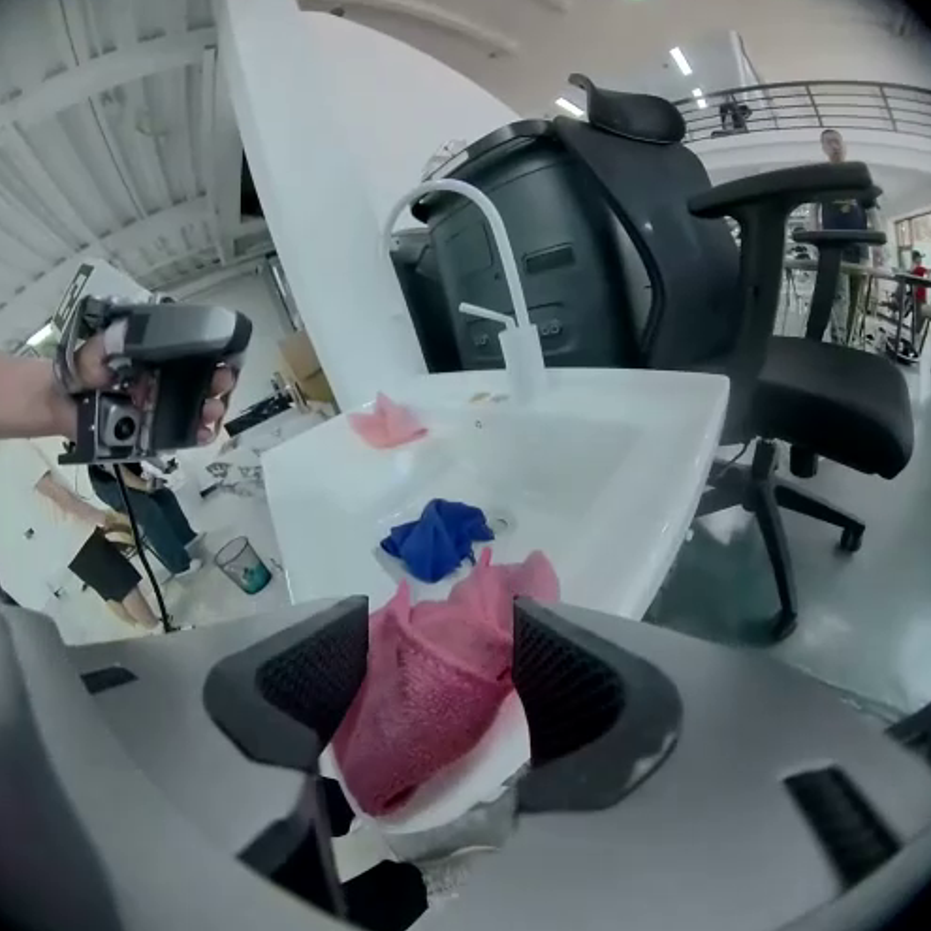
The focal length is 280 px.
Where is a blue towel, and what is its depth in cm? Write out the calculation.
Pixel: (429, 546)
Edge pixels: (421, 515), (458, 567)
Span in the image = sqrt((458 - 421)^2 + (567 - 515)^2) = 64 px
Actual span: about 8.9 cm
Depth = focal length * actual span / span in the image = 280 * 8.9 / 64 = 38.9 cm
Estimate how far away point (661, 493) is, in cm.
17.0
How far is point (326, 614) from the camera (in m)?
0.089
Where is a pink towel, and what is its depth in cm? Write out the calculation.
Pixel: (388, 426)
Edge pixels: (366, 441), (409, 408)
Span in the image = sqrt((409 - 366)^2 + (441 - 408)^2) = 54 px
Actual span: about 12.5 cm
Depth = focal length * actual span / span in the image = 280 * 12.5 / 54 = 64.8 cm
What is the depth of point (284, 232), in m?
0.531
